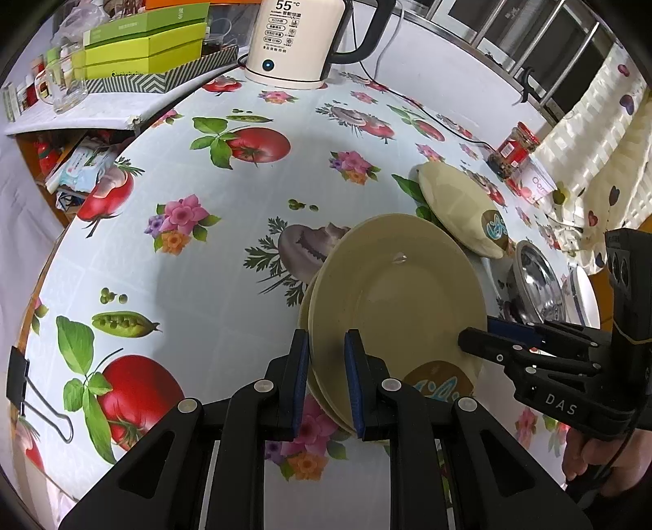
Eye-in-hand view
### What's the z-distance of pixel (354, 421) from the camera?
76 mm.

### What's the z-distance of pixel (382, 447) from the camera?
136 mm.

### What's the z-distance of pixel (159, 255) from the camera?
151 mm.

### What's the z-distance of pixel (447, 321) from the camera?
169 mm.

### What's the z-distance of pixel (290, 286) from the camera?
171 mm.

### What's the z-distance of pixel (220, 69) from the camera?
329 mm.

